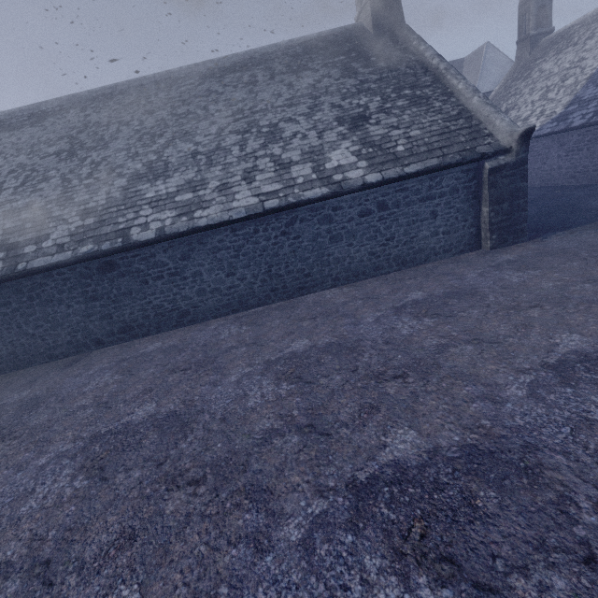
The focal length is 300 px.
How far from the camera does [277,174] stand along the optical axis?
9180mm

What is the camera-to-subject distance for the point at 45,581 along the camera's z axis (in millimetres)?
3156

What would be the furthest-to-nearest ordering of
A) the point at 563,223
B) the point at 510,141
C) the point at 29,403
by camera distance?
the point at 563,223
the point at 510,141
the point at 29,403

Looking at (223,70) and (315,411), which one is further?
(223,70)

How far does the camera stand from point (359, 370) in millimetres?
5277

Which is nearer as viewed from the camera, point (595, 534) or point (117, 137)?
point (595, 534)

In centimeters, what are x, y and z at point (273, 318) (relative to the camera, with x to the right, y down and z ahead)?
(-73, 55, 852)

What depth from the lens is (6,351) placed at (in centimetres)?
930

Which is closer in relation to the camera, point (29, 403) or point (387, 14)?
point (29, 403)

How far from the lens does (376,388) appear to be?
15.6 feet

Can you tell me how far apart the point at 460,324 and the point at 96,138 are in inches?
532

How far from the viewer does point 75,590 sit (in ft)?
9.84

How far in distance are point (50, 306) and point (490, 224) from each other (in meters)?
13.6

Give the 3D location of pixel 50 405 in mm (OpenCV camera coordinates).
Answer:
(-5620, 2424, 6773)

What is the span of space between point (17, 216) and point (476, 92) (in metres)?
15.2

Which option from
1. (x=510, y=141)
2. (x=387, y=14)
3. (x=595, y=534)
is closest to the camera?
(x=595, y=534)

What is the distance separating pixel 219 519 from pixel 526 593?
2.83 m

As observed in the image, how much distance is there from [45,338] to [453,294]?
11860 millimetres

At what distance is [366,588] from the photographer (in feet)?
8.14

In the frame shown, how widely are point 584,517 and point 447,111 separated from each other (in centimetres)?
1092

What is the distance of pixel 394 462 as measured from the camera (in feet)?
11.4

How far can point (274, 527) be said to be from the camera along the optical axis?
3117 millimetres

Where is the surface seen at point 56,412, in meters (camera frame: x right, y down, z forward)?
(-5.22, 2.44, 6.44)
